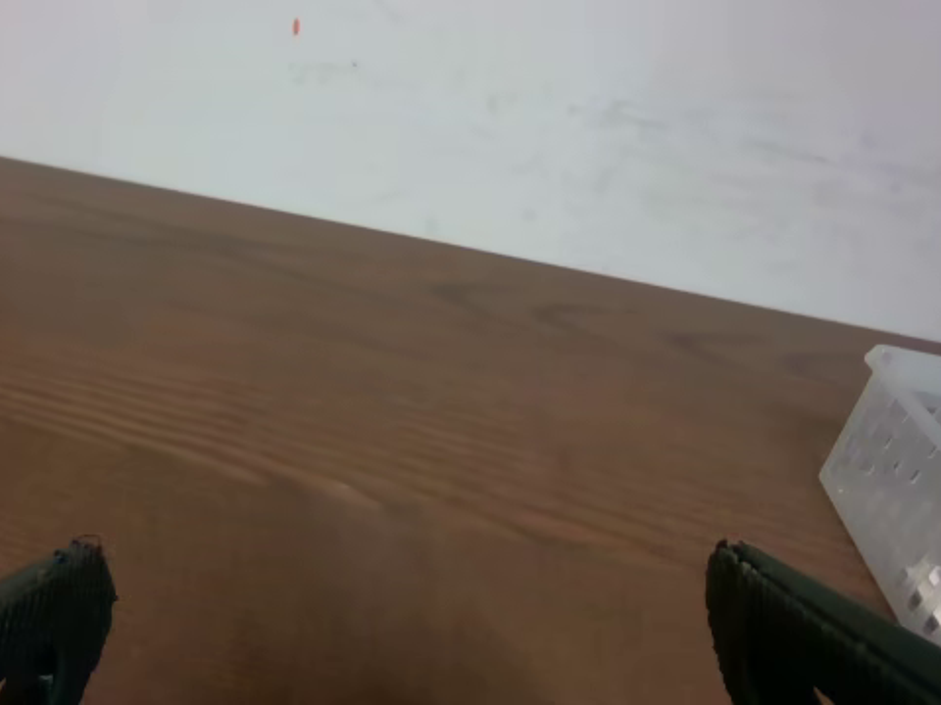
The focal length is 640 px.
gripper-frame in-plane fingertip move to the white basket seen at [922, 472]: 25 cm right, 11 cm down
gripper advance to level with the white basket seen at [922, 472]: 17 cm
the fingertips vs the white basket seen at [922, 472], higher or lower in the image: lower
